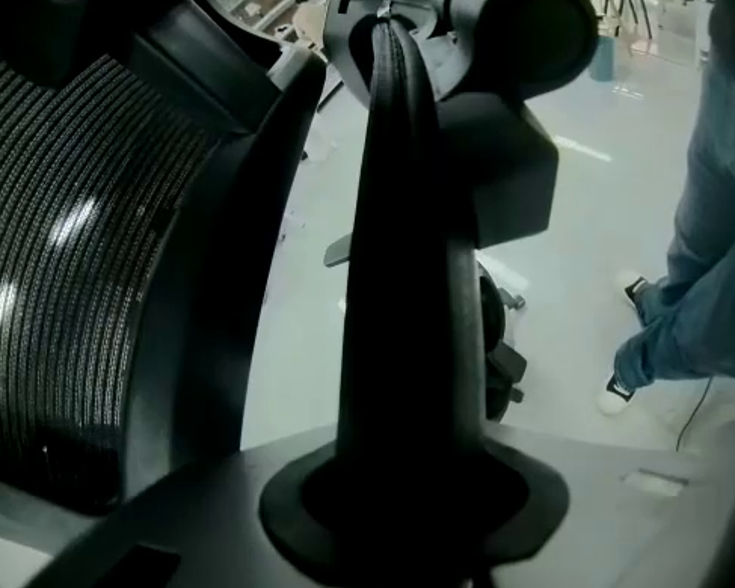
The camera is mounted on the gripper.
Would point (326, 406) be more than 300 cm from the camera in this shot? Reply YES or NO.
NO
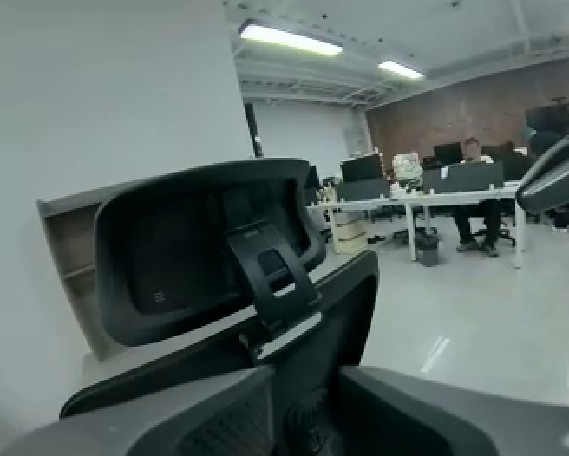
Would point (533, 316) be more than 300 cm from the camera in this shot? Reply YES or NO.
NO
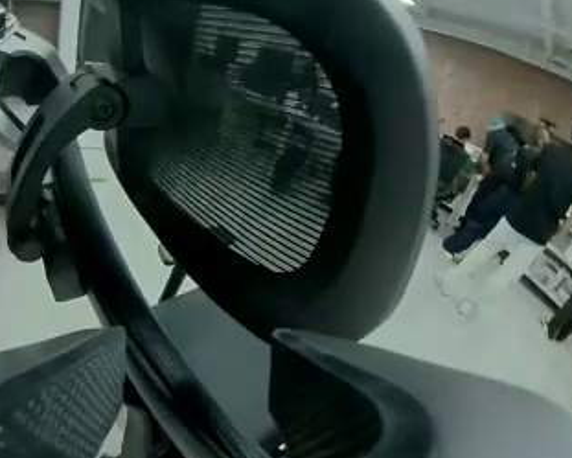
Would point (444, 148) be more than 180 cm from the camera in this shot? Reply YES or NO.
YES
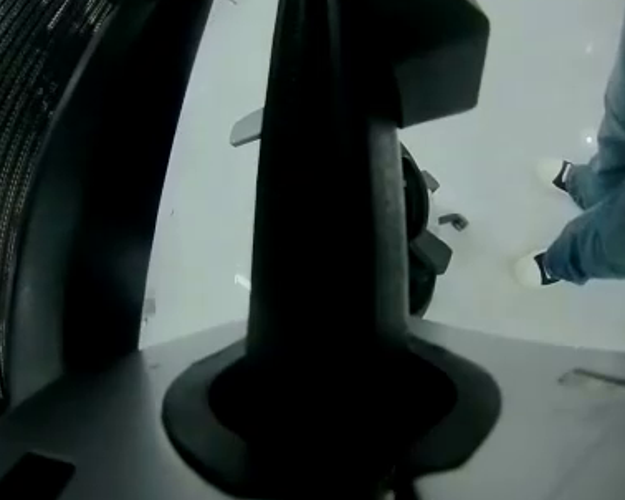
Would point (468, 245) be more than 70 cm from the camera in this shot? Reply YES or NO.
YES
